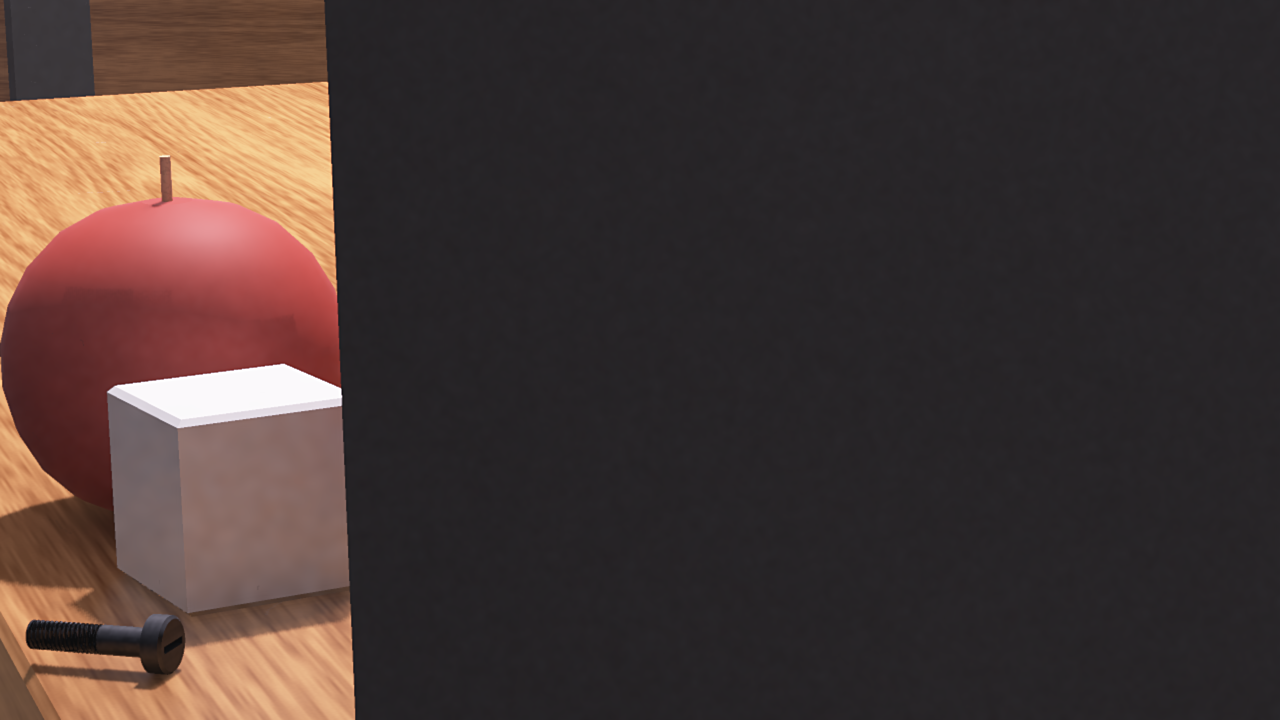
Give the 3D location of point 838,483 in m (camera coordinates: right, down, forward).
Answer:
(0.020, 0.013, 0.323)

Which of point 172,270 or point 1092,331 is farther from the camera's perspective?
point 172,270

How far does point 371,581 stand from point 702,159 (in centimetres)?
6.9

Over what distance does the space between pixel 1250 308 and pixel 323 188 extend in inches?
36.96

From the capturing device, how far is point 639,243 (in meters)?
0.331

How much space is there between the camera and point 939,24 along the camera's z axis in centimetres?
30.7

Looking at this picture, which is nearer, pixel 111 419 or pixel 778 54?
pixel 778 54

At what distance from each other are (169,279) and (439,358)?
0.344m

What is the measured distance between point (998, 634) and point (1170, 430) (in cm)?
2.9

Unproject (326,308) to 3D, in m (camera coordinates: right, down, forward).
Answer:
(-0.070, -0.012, 0.706)

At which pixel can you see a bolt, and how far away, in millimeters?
(140, 643), 597 millimeters

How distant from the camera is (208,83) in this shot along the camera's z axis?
11.489ft

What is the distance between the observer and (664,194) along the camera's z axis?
12.92 inches

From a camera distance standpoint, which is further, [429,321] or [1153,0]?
[429,321]

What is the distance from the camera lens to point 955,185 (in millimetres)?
310

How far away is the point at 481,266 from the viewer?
343 millimetres

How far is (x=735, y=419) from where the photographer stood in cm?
32.9

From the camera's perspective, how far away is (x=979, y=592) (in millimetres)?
317
